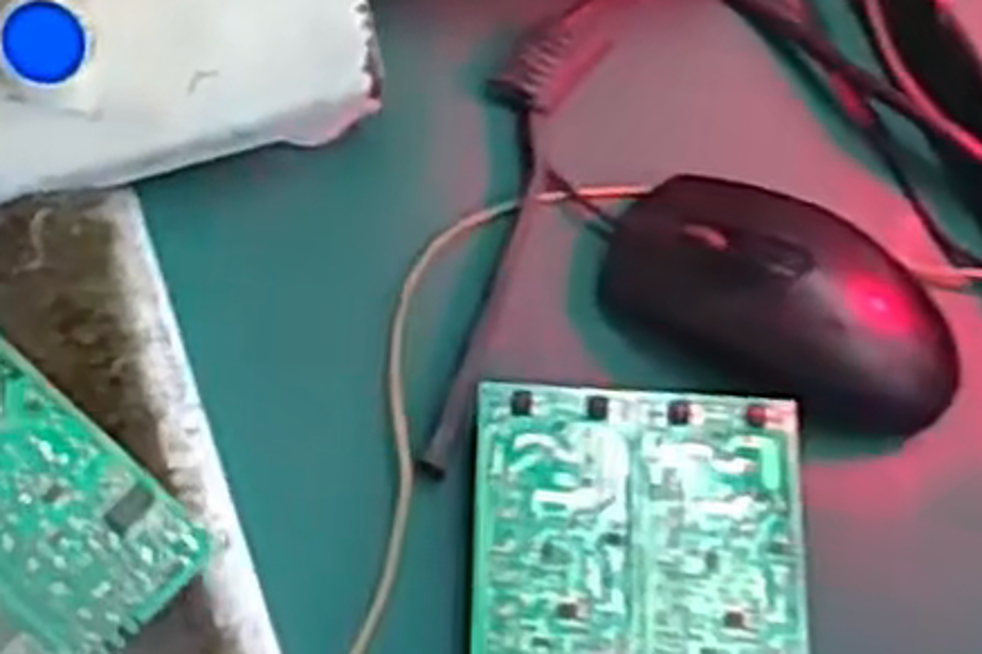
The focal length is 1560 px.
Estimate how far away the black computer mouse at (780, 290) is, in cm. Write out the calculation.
Opposite edges: (617, 216), (957, 393)
Actual size ≈ 12.1 cm
Size in the image = √((957 − 617)² + (393 − 216)²) = 383 px
Distance from the camera = focal length × actual size / size in the image = 1560 × 12.1 / 383 = 49.3 cm
